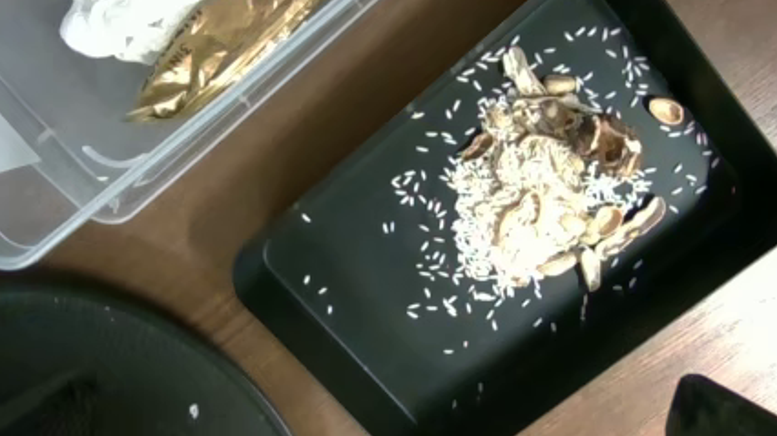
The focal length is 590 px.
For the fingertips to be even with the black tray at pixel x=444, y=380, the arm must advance 224 mm.
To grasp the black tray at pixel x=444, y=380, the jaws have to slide right.
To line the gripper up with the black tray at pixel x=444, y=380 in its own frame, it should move 38 mm to the right and 202 mm down.
